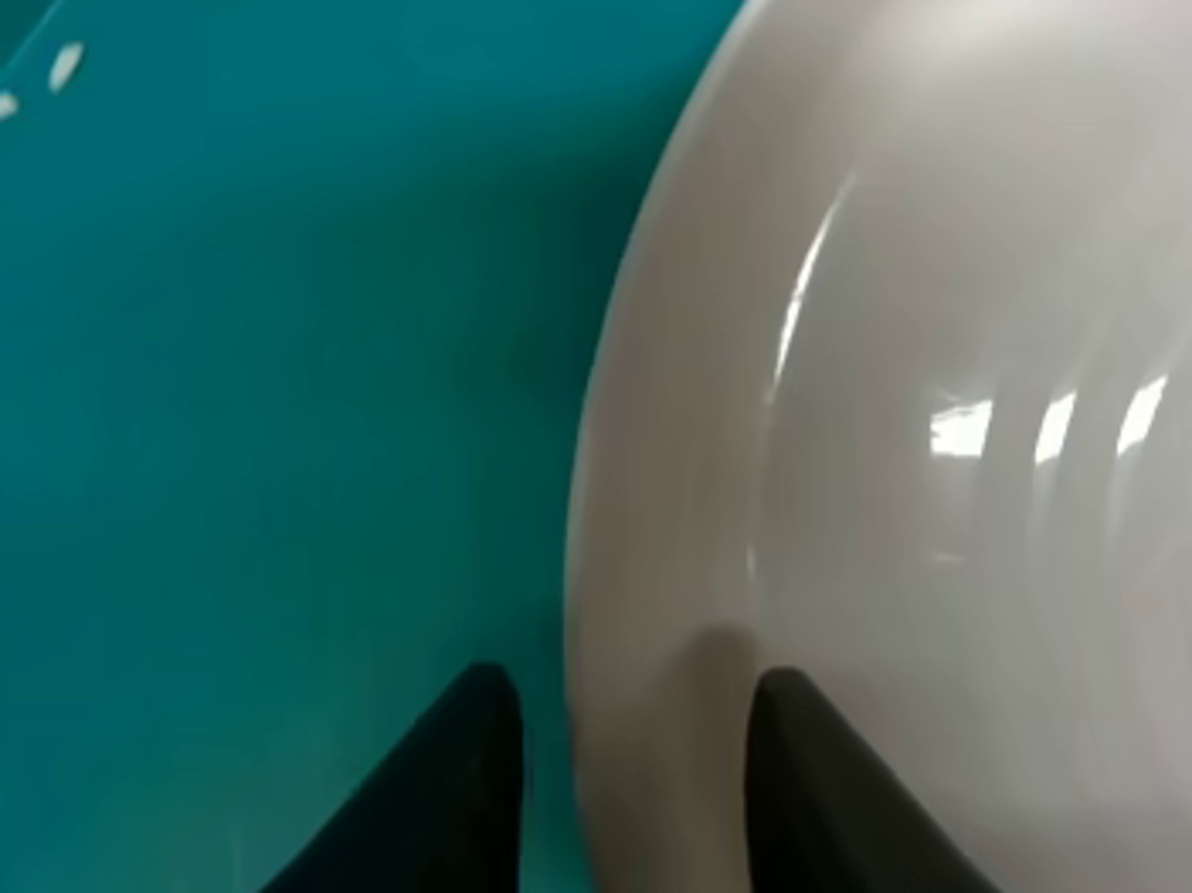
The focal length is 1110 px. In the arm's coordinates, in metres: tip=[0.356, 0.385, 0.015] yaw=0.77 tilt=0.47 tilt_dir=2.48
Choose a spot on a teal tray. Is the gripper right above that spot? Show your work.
Teal tray: pixel (134, 395)
Spot straight below the gripper: (639, 675)
Gap right in the picture ≈ -0.056 m
Gap up in the picture ≈ 0.027 m
Picture right, in the arm's axes = (cos(yaw), sin(yaw)) = (cos(0.77), sin(0.77)) = (0.718, 0.696)
Picture up, in the arm's axes = (-sin(yaw), cos(yaw)) = (-0.696, 0.718)
Move = gap right × picture right + gap up × picture up = -0.056 × (0.718, 0.696) + 0.027 × (-0.696, 0.718) = (-0.059, -0.020) m
Target = tip + move = (0.356, 0.385) + (-0.059, -0.020) = (0.297, 0.365) m
Distance to move = √((-0.059)² + (-0.020)²) = 0.062 m
Lined up (within 0.02 m)? 0.062 ≥ 0.02, so no
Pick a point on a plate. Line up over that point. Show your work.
Plate: pixel (1183, 327)
Spot straight below the gripper: (639, 675)
Gap right in the picture ≈ 0.053 m
Gap up in the picture ≈ 0.034 m
Picture right, in the arm's axes = (cos(yaw), sin(yaw)) = (cos(0.77), sin(0.77)) = (0.718, 0.696)
Picture up, in the arm's axes = (-sin(yaw), cos(yaw)) = (-0.696, 0.718)
Move = gap right × picture right + gap up × picture up = 0.053 × (0.718, 0.696) + 0.034 × (-0.696, 0.718) = (0.014, 0.061) m
Target = tip + move = (0.356, 0.385) + (0.014, 0.061) = (0.370, 0.446) m
Distance to move = √(0.014² + 0.061²) = 0.063 m
Lined up already (within 0.02 m)? 0.063 ≥ 0.02, so no
